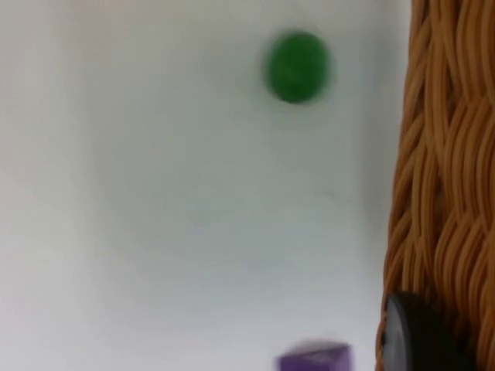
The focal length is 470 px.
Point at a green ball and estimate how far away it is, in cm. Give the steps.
Pixel: (298, 58)
Edge pixels: (297, 31), (297, 102)
Size in the image = 102 − 31 = 71 px
Real size ≈ 4.8 cm
Distance = focal length × real size / size in the image = 470 × 4.8 / 71 = 31.8 cm
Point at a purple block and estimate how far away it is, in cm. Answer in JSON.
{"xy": [334, 359], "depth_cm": 34.0}
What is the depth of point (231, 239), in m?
0.32
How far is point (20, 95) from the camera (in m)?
0.28
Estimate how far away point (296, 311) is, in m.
0.33
